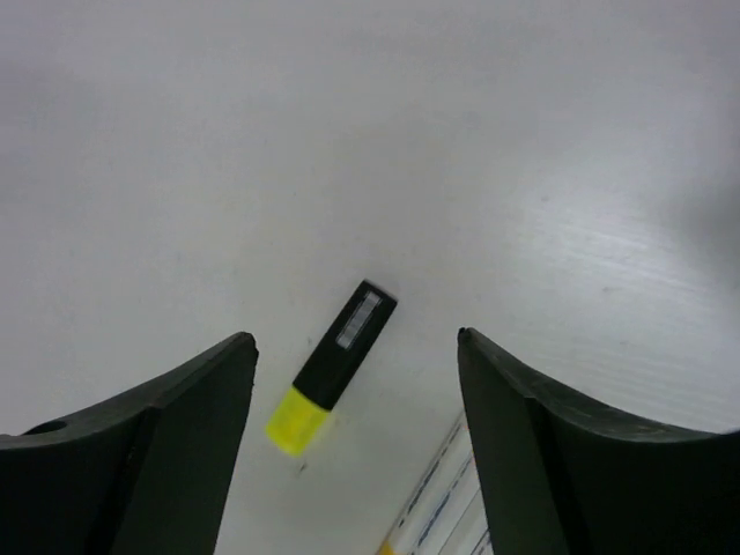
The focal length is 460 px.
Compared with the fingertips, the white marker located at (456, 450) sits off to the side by 1.9 in to the right.
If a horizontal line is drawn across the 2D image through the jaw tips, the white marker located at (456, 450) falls below it.
